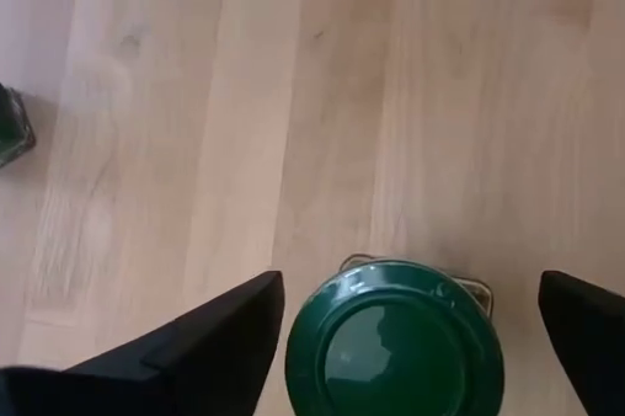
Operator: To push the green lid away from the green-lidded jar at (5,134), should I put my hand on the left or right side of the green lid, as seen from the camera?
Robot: Left.
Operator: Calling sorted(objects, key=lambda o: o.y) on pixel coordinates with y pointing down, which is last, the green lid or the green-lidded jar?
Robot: The green lid.
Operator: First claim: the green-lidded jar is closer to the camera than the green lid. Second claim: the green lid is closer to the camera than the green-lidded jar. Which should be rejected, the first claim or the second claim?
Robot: The first claim.
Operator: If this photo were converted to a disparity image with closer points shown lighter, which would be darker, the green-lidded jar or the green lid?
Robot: The green-lidded jar.
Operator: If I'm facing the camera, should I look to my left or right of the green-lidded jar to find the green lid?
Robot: Left.
